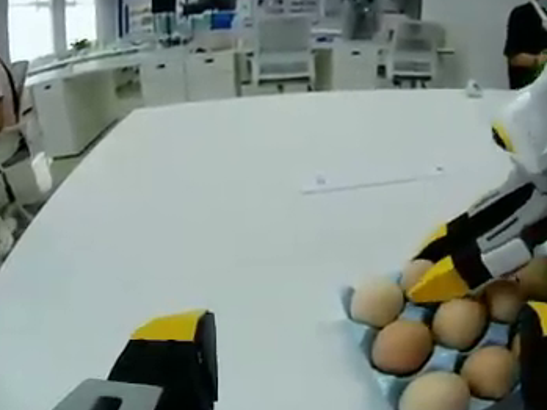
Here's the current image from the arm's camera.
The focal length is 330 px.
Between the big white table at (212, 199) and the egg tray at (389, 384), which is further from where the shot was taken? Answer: big white table
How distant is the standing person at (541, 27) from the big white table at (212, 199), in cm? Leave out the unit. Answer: 154.9
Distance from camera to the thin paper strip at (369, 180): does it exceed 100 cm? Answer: No.
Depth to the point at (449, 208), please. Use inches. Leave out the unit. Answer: 15.5
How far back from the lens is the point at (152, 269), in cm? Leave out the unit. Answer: 35.1
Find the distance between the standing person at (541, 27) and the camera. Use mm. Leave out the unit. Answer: 962
